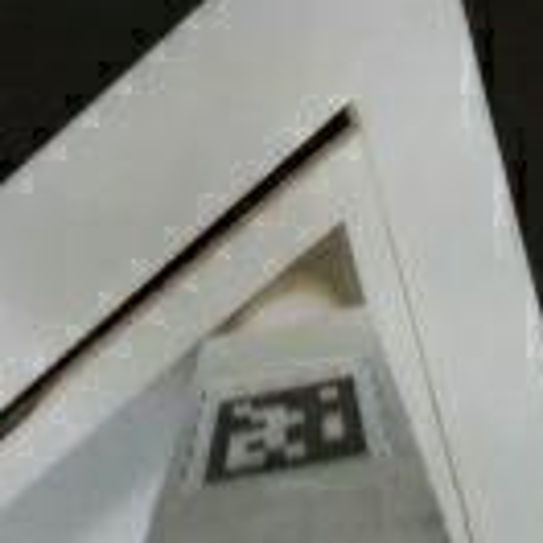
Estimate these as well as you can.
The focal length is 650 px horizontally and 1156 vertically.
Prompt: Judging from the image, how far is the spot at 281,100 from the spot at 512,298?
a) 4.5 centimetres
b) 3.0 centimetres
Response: a

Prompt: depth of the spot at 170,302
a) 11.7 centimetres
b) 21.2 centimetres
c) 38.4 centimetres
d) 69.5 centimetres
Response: a

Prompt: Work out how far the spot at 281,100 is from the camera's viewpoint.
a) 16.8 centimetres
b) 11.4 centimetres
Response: b

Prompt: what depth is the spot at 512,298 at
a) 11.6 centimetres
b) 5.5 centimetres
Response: a

